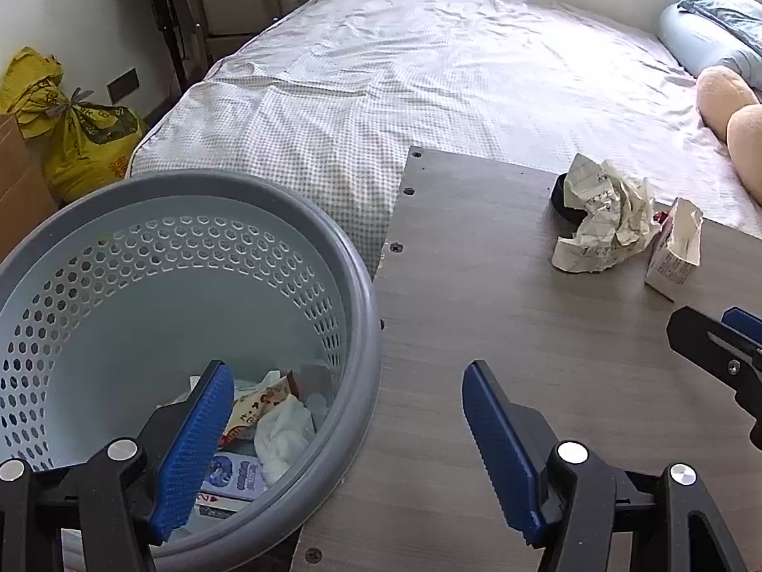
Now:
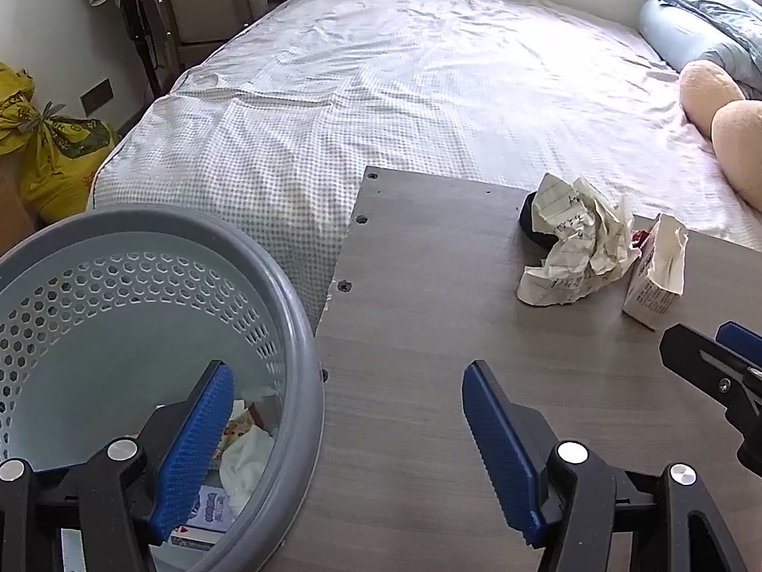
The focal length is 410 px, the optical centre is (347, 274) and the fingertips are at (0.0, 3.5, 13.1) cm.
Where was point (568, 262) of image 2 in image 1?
[597, 232]
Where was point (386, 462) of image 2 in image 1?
[440, 402]
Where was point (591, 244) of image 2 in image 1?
[617, 218]
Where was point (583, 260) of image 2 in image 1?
[610, 231]
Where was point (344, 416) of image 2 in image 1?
[400, 361]
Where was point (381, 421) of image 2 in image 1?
[433, 366]
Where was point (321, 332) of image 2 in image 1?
[377, 285]
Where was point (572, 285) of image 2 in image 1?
[601, 253]
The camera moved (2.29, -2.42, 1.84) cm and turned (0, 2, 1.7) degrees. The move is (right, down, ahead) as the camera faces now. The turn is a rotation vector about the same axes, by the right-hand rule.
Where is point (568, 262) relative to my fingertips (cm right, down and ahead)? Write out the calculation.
Match in image 1: (597, 232)
Lens distortion: too large to triangulate
Depth ≈ 21.0 cm
Right of the camera ≈ 12.7 cm
Down from the camera ≈ -0.7 cm
Offset = (right, down, depth) - fingertips = (12.7, -0.7, 21.0) - (0.0, 3.5, 13.1) = (12.7, -4.2, 7.9) cm
Between the fingers? no
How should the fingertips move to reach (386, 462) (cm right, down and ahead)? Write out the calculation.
Match in image 1: (440, 402)
Lens distortion: too large to triangulate
Depth ≈ 17.6 cm
Right of the camera ≈ 1.8 cm
Down from the camera ≈ 8.7 cm
Offset = (right, down, depth) - fingertips = (1.8, 8.7, 17.6) - (0.0, 3.5, 13.1) = (1.8, 5.2, 4.5) cm
Between the fingers? no
